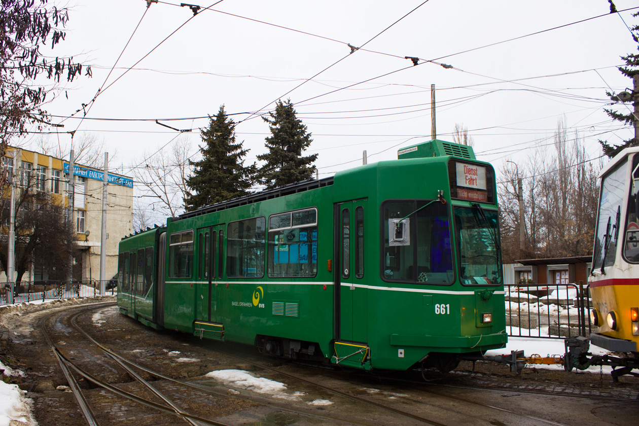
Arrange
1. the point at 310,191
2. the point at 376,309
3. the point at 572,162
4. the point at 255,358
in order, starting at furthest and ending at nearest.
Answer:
the point at 572,162, the point at 255,358, the point at 310,191, the point at 376,309

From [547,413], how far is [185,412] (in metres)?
4.29

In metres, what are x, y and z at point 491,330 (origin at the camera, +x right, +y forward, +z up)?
(2.43, 7.14, -1.66)

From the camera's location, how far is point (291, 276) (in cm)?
867

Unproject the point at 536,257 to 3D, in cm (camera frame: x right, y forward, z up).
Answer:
(1497, 3478, -306)

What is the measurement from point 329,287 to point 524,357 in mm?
2951

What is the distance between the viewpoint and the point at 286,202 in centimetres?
903

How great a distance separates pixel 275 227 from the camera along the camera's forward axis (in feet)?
30.4

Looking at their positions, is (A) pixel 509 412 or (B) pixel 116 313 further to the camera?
(B) pixel 116 313

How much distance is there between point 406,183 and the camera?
720 cm

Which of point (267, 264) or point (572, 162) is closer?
point (267, 264)

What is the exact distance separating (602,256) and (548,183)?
40958 millimetres

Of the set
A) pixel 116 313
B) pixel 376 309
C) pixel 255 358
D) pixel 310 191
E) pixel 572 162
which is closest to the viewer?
pixel 376 309

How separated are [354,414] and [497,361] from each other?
2.29 m

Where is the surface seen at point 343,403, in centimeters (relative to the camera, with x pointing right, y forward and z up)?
(30, 645, -244)

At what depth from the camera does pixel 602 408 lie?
6016 mm

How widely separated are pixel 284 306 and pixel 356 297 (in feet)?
6.16

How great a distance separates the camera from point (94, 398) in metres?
7.03

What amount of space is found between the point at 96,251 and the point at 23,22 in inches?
1869

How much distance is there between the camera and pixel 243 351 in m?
11.5

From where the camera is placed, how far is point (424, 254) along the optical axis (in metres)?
6.95

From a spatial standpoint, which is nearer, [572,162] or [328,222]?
[328,222]

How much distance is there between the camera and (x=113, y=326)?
16.7 metres
